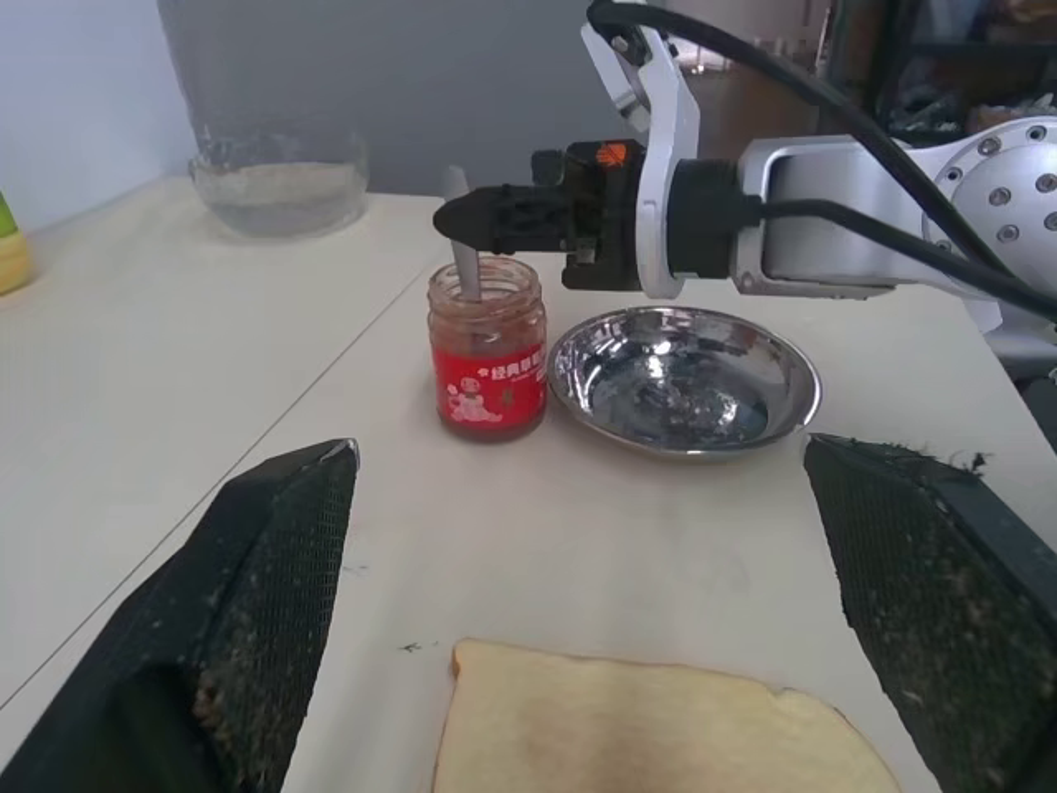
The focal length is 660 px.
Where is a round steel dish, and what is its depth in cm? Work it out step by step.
Position in the image: (673, 380)
Endpoints: (550, 383), (820, 383)
Size in the image = 820 - 550 = 270 px
Physical size ≈ 13.6 cm
Distance = focal length × physical size / size in the image = 660 × 13.6 / 270 = 33.2 cm
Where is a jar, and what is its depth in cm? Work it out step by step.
Position in the image: (489, 339)
Endpoints: (433, 349), (544, 349)
Size in the image = 544 - 433 = 111 px
Physical size ≈ 5.3 cm
Distance = focal length × physical size / size in the image = 660 × 5.3 / 111 = 31.5 cm
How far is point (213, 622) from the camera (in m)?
0.058
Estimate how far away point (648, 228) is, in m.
0.230
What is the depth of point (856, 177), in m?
0.210
